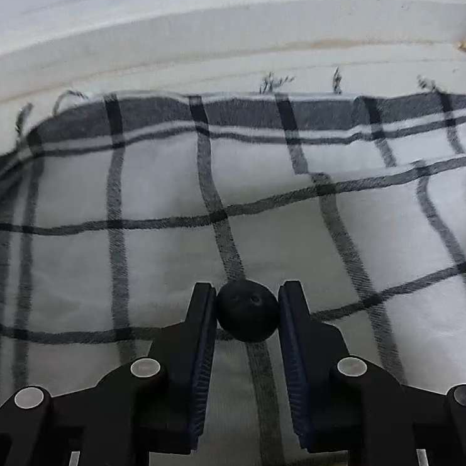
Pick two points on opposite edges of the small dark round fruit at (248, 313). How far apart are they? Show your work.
Real span ≈ 2.1 cm
Edges: (248, 280), (248, 343)
Span in pixels = 343 - 280 = 63 px
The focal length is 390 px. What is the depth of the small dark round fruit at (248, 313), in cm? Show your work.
Distance = focal length × real span / span in pixels = 390 × 2.1 / 63 = 13.0 cm
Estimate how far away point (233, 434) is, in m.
0.125
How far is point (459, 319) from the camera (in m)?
0.150
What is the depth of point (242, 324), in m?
0.118
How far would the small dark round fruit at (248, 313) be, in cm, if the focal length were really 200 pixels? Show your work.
Distance = focal length × real span / span in pixels = 200 × 2.1 / 63 = 6.7 cm
